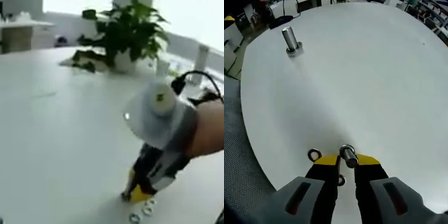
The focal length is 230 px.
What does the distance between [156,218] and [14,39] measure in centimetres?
381.9

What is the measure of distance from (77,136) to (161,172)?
26.5 cm

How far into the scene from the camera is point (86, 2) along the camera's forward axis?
357.6 centimetres

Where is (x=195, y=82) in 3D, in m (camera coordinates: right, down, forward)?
(0.462, -0.169, 1.213)

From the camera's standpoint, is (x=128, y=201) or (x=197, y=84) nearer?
(x=128, y=201)

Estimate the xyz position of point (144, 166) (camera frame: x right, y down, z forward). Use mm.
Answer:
(52, 82, 359)

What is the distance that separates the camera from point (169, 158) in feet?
0.975

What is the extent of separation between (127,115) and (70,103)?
0.414 metres

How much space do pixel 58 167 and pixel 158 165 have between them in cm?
19.4

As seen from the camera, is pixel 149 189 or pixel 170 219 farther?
pixel 170 219

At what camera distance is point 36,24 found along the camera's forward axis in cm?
300.9

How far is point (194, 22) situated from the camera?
2.500 meters

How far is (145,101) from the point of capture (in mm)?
256

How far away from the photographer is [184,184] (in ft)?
1.460

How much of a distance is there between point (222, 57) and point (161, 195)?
2.442 m

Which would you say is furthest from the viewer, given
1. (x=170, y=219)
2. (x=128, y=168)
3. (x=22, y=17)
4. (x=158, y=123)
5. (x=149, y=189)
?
(x=22, y=17)

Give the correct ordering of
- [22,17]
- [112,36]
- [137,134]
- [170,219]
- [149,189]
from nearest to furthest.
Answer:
[137,134]
[149,189]
[170,219]
[112,36]
[22,17]

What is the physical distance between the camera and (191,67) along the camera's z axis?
1649mm

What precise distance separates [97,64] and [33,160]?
63.8cm

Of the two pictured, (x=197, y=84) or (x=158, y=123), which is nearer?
(x=158, y=123)

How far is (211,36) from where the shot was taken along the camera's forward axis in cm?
242.6

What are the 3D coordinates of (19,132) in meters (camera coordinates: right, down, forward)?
(-0.205, 0.045, 0.489)

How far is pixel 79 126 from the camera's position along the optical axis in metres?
0.568
